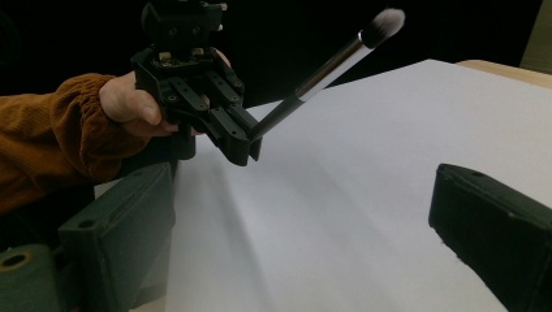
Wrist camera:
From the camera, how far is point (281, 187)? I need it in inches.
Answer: 12
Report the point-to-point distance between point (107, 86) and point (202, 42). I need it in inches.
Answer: 4
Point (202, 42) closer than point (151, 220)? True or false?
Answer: false
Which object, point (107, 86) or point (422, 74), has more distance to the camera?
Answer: point (422, 74)
